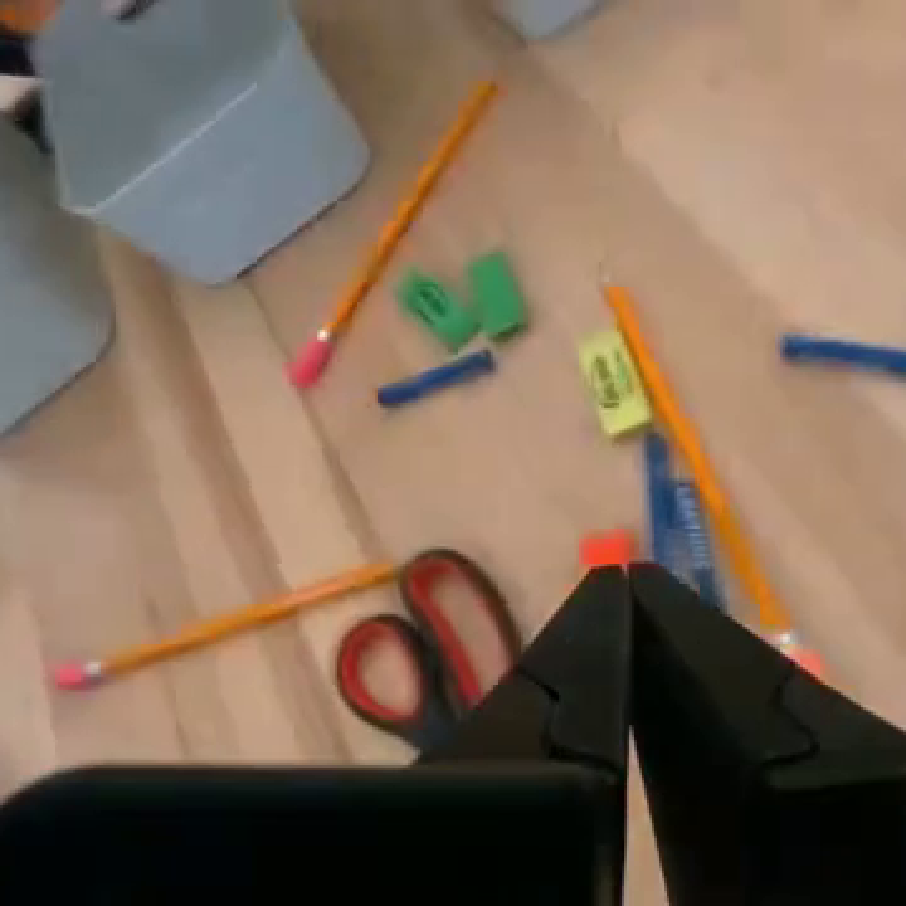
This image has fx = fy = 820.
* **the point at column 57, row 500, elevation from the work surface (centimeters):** 0.0
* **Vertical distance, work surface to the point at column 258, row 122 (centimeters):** 6.5
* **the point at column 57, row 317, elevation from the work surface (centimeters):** 3.7
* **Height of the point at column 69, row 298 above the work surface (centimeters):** 3.5
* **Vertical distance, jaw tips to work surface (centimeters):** 17.7
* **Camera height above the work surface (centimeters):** 28.1
